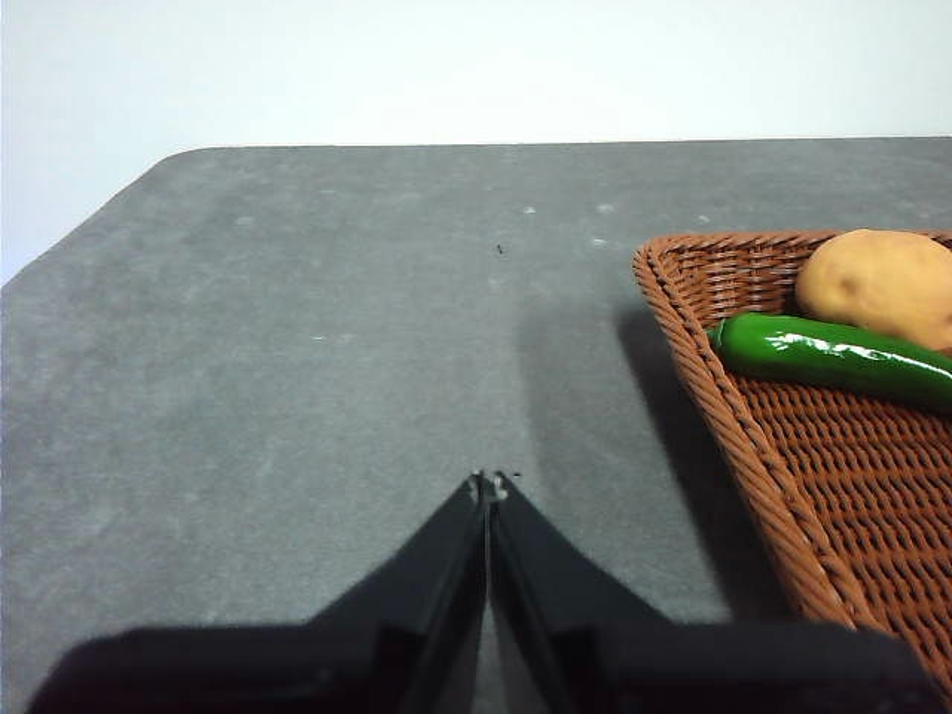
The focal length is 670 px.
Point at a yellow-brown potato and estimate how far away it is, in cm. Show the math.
Pixel: (881, 281)
Edges: (870, 329), (897, 232)
Size in the image = √((897 − 870)² + (329 − 232)²) = 101 px
Actual size ≈ 5.2 cm
Distance from the camera = focal length × actual size / size in the image = 670 × 5.2 / 101 = 34.5 cm
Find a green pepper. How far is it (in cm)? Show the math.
Pixel: (784, 348)
Edges: (827, 386), (839, 324)
Size in the image = √((839 − 827)² + (386 − 324)²) = 63 px
Actual size ≈ 3.0 cm
Distance from the camera = focal length × actual size / size in the image = 670 × 3.0 / 63 = 31.9 cm
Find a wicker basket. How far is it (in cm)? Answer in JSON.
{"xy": [841, 475], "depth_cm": 28.7}
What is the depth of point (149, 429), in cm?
33.7
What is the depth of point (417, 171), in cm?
67.6
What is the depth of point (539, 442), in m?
0.33
